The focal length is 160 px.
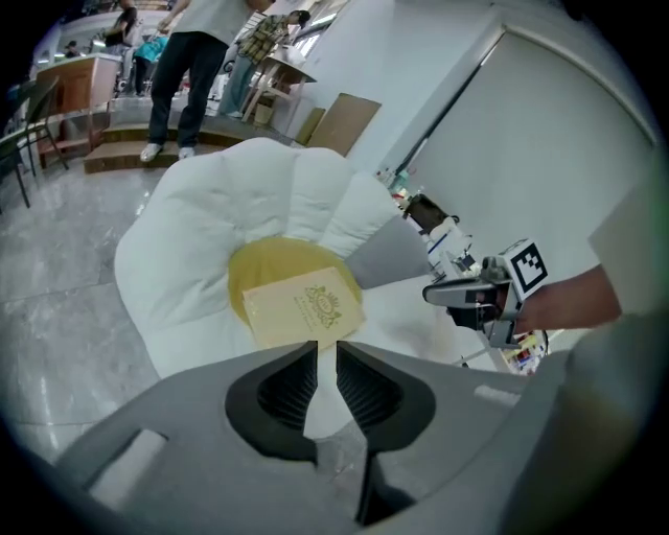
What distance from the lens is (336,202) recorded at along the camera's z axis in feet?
1.860

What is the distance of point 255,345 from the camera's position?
0.830 ft

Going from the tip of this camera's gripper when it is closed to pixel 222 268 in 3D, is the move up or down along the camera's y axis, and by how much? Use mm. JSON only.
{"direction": "up", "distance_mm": 47}

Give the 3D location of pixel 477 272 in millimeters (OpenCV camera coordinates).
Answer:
(938, 48, 808)

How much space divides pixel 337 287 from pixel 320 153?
0.513 m

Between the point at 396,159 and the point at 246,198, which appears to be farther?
the point at 396,159

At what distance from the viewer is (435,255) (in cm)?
88.6

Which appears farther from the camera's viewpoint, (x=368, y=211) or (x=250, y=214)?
(x=368, y=211)

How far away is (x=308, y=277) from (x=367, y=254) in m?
0.308

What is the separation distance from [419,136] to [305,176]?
117.2 cm

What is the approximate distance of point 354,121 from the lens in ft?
3.670

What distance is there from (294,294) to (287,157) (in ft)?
1.532

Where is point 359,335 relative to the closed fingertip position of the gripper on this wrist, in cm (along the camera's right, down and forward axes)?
(6.2, 13.0, 27.2)

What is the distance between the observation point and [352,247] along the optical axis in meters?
0.592

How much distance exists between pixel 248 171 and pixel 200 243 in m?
0.257

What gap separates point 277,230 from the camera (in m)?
0.497

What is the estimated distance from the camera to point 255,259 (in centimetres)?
37.1

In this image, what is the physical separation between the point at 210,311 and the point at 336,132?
1726mm

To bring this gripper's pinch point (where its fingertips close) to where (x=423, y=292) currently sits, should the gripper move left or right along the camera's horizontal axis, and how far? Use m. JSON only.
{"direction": "right", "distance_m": 0.142}

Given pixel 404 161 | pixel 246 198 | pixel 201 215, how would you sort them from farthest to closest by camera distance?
pixel 404 161 > pixel 246 198 > pixel 201 215

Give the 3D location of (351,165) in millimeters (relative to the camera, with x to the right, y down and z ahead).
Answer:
(84, -414, 592)

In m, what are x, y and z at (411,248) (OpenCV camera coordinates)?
(0.300, -0.063, 0.556)

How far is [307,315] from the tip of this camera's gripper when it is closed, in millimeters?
188

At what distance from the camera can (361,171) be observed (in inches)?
23.83

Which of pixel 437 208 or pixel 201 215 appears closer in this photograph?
pixel 201 215

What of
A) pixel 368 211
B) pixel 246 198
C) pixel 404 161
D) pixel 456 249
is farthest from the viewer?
pixel 404 161

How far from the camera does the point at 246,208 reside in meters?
0.404
